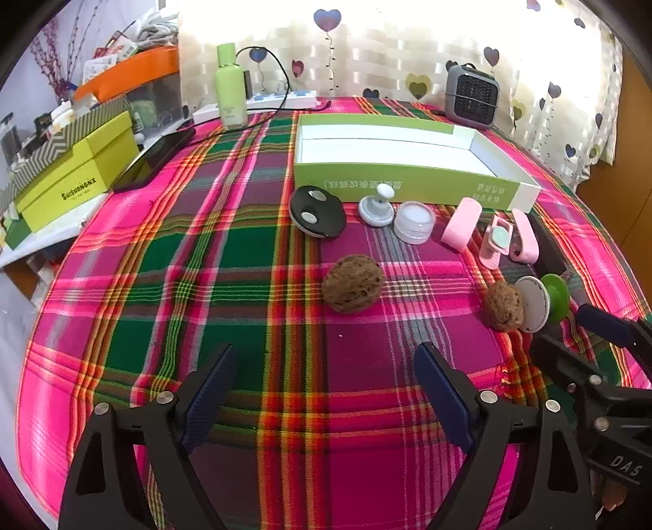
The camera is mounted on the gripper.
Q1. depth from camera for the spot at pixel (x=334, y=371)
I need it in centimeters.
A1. 11.3

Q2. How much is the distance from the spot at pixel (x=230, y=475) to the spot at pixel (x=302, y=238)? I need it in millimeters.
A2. 147

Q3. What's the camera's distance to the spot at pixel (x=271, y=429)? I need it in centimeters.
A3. 9.4

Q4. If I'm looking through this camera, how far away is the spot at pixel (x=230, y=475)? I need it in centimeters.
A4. 7.9

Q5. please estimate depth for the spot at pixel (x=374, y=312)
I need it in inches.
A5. 5.2

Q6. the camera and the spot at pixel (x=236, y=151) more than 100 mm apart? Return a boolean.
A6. true

